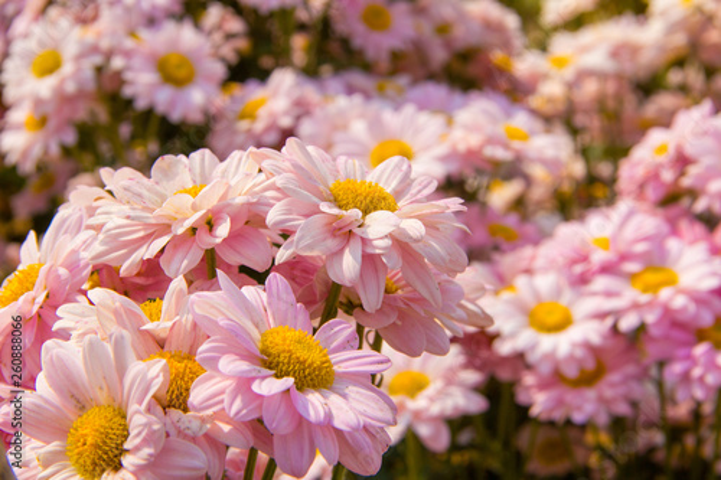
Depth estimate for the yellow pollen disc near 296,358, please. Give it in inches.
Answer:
~9.0 in
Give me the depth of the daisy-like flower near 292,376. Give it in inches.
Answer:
~9.0 in
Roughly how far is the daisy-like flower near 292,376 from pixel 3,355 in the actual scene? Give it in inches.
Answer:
~2.5 in
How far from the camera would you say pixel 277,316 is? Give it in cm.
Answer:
~23.4 cm
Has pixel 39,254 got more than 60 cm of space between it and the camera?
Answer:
no
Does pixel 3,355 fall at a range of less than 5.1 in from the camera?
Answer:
no
